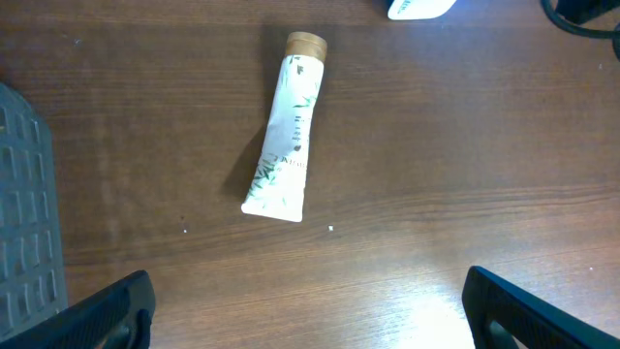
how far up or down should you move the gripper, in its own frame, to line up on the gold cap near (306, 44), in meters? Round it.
0.05 m up
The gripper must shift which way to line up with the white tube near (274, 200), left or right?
left
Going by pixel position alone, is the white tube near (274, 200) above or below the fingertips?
above
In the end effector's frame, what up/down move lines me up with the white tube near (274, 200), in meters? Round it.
0.11 m down
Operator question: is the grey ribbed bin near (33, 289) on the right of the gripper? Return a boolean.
false
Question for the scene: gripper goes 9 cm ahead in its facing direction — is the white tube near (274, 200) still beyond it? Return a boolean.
true
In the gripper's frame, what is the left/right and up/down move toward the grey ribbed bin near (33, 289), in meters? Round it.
0.23 m left / 0.12 m down
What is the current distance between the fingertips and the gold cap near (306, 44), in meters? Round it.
0.31 m
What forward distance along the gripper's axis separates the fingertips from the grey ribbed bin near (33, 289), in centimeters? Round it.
12 cm
